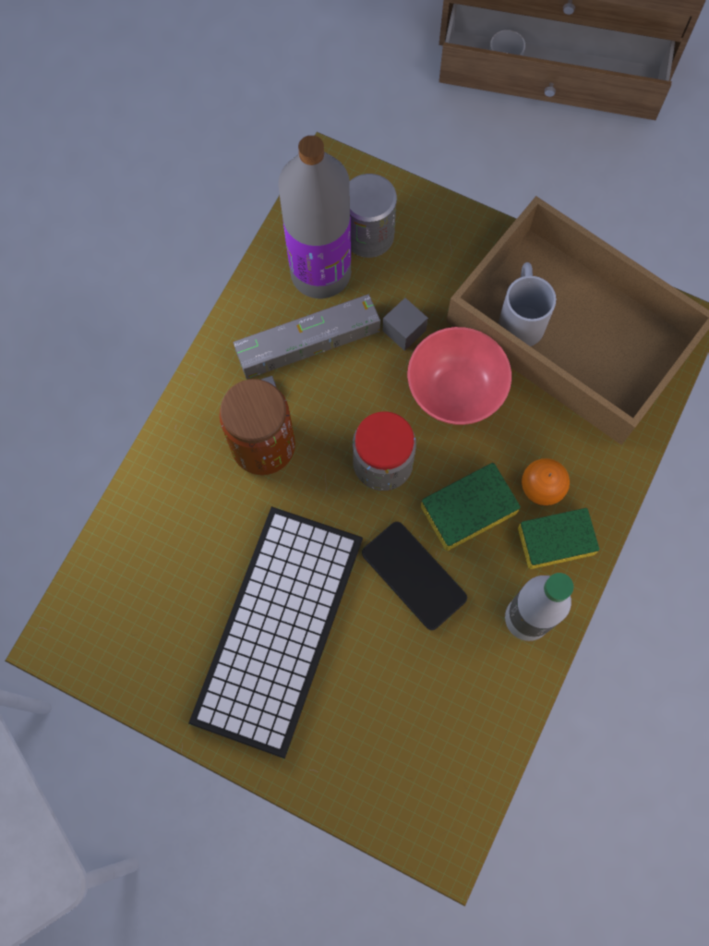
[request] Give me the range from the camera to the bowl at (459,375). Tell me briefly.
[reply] The bowl at (459,375) appears at a camera distance of 4.8 ft.
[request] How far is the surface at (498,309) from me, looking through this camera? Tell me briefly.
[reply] From where the picture was taken, the surface at (498,309) is about 4.9 ft away.
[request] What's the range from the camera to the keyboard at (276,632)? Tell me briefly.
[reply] The keyboard at (276,632) appears at a camera distance of 4.5 ft.
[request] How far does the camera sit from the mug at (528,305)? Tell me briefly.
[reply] The range from the camera to the mug at (528,305) is 4.9 ft.
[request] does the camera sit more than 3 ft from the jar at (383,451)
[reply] yep
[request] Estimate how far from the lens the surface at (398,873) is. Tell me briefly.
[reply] The z-distance from the camera to the surface at (398,873) is 7.2 ft.
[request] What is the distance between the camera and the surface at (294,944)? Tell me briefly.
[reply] Measured from the camera, the surface at (294,944) is 7.0 ft away.
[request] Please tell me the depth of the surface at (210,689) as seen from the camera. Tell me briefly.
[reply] The surface at (210,689) sits 4.4 ft from the camera.
